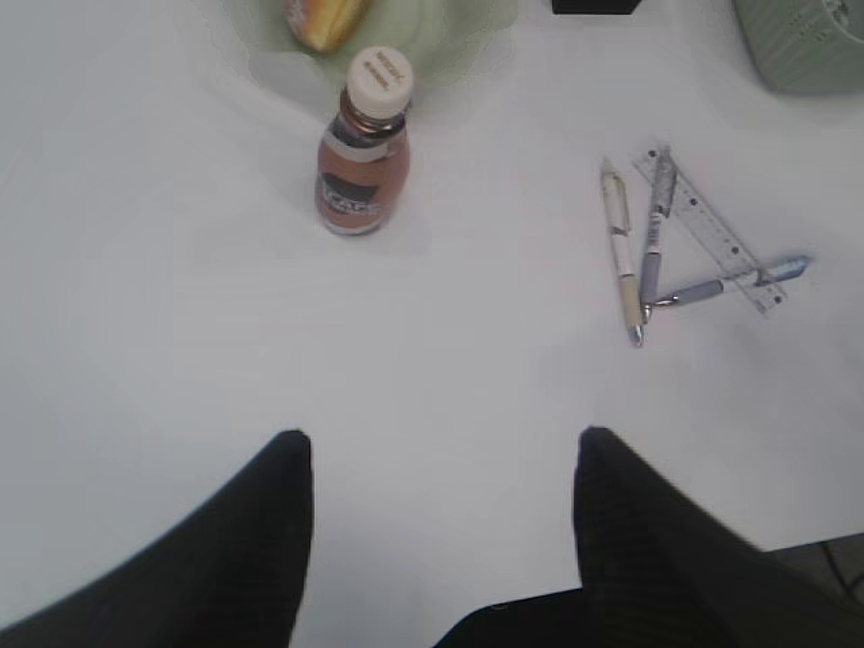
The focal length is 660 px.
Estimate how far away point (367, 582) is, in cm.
42.3
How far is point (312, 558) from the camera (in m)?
0.420
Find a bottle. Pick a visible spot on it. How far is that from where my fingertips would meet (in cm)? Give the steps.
Where the fingertips would meet: at (446, 476), depth ≈ 12.0 cm
Bottle: at (365, 155), depth ≈ 36.9 cm
Ahead = object depth − fingertip depth = 36.9 − 12.0 = 24.9 cm
Right of the fingertips ≈ -4.1 cm
Down from the fingertips ≈ -11.3 cm
Straight-line distance = √(ahead² + right² + down²) = √(24.9² + (-4.1)² + (-11.3)²) = 27.6 cm
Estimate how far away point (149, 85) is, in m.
0.471
